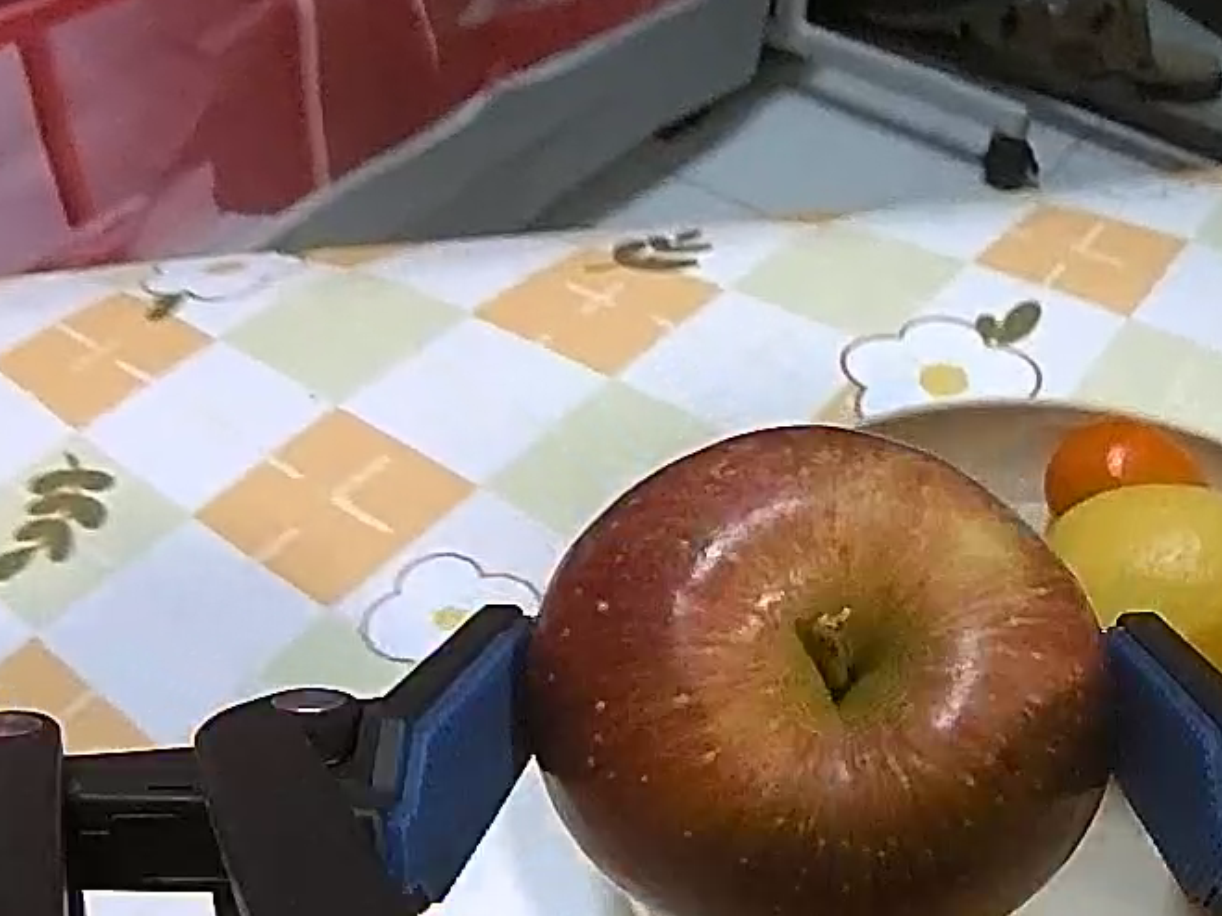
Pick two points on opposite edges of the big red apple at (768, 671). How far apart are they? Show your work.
Actual span ≈ 6.0 cm
Endpoints: (583, 532), (1048, 881)
Span in pixels = √((1048 - 583)² + (881 - 532)²) = 581 px
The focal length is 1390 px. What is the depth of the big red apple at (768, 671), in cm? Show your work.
Depth = focal length · actual span / span in pixels = 1390 · 6.0 / 581 = 14.4 cm
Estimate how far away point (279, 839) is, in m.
0.081
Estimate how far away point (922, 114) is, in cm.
142.5
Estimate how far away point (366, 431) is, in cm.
37.5
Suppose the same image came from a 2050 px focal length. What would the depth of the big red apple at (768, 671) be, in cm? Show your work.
Depth = focal length · actual span / span in pixels = 2050 · 6.0 / 581 = 21.2 cm
